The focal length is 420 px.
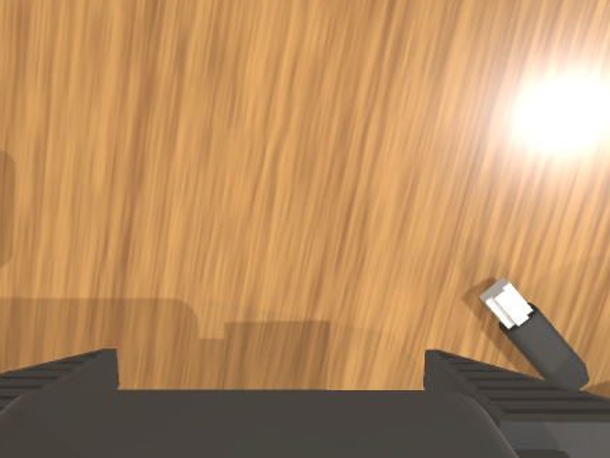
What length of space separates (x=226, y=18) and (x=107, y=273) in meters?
0.110

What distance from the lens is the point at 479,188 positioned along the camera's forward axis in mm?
163

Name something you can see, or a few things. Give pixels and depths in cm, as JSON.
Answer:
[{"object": "plug", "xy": [535, 336], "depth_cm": 16.1}]

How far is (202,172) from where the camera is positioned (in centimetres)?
16.3

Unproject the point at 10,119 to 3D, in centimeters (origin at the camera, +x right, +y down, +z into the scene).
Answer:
(-11.3, -4.2, 16.0)

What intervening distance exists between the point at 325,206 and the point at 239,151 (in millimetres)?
40

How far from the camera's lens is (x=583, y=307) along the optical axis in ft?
0.563

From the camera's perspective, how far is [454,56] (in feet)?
0.507

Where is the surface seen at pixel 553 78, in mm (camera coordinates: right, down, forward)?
(92, -56, 156)

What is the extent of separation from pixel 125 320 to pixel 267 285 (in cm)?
6.2

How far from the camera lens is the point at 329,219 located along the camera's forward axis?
166 mm

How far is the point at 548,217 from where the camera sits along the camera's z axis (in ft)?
0.541

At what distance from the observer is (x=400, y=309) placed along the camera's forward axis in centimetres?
17.2

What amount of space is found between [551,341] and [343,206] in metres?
0.094

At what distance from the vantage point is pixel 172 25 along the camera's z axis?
15.3 centimetres
